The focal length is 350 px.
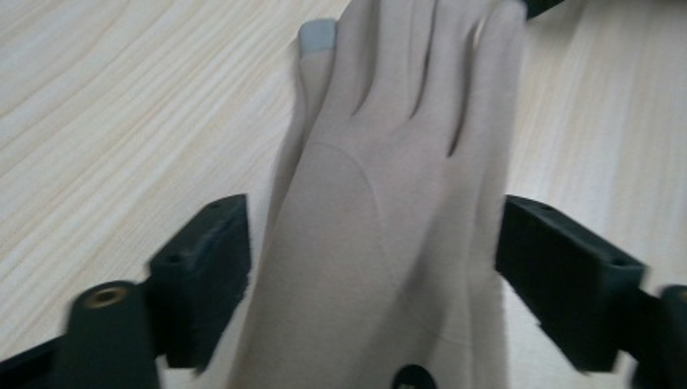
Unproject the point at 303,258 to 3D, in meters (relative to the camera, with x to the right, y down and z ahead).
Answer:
(-0.015, 0.023, 0.130)

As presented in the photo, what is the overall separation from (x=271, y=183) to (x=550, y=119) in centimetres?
14.8

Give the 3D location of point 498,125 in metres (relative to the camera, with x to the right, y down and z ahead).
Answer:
(0.078, -0.035, 0.176)

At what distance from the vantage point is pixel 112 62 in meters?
0.17

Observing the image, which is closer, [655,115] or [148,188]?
[148,188]

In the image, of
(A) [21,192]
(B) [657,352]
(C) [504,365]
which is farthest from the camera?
(A) [21,192]

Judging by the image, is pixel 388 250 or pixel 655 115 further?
pixel 655 115

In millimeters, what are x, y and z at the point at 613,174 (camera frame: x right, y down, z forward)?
(134, -10, 174)

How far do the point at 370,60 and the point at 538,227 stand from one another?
5.26 inches

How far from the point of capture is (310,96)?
0.18 metres

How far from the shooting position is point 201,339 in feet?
0.22

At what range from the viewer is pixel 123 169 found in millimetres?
153

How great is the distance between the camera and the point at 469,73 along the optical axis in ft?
0.62

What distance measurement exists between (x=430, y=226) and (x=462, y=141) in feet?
0.17

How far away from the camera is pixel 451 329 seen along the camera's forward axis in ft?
0.40

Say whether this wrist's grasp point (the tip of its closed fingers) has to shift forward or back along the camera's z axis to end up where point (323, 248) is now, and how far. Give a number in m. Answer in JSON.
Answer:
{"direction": "forward", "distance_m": 0.019}

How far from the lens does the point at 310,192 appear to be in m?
0.15

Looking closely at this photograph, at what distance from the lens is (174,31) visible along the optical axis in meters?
0.19

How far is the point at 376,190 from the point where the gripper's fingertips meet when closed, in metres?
0.04

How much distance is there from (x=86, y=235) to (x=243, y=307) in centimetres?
7.4

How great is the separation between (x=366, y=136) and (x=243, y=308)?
0.09 metres

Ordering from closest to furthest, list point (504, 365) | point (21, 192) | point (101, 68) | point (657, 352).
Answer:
point (657, 352), point (504, 365), point (21, 192), point (101, 68)

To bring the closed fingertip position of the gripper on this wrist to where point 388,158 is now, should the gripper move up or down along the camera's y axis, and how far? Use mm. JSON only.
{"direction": "up", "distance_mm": 24}

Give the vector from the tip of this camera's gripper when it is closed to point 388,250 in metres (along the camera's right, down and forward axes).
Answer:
(0.007, 0.014, 0.022)

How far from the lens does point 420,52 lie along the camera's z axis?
0.19 m

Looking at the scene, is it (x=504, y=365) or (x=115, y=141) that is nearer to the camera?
(x=504, y=365)

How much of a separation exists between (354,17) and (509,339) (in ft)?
0.58
